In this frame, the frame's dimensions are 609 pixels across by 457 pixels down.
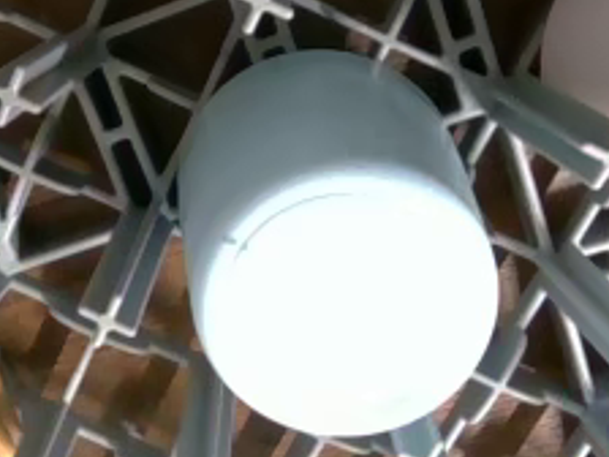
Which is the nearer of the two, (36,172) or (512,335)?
(36,172)

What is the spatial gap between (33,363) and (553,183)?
0.174 meters

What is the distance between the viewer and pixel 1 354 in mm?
287

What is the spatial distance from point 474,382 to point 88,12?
0.540 feet

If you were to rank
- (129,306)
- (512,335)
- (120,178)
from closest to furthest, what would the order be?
(129,306) < (120,178) < (512,335)

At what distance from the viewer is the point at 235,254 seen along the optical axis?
16.6 cm

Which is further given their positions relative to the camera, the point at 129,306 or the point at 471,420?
the point at 471,420

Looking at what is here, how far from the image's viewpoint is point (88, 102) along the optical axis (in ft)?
0.810

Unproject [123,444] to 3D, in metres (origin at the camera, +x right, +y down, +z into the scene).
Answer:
(-0.059, 0.069, 0.282)

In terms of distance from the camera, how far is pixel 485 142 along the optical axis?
262 millimetres

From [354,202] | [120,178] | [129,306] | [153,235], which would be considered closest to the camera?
[354,202]

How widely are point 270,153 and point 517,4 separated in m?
0.112

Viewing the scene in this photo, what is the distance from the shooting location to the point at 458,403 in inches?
11.51

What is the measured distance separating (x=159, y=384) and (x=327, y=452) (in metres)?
0.061

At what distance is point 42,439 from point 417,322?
13.9 centimetres

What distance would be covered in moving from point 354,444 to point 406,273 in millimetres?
139

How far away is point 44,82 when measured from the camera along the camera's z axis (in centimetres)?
23.2

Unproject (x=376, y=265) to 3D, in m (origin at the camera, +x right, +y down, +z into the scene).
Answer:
(0.012, 0.007, 0.167)

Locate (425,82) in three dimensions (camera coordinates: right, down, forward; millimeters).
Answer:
(33, -41, 254)

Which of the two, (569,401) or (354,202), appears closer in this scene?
(354,202)

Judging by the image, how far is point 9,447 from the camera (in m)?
0.266

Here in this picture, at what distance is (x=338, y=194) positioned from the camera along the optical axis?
163 millimetres

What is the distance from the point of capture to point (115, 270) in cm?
21.3
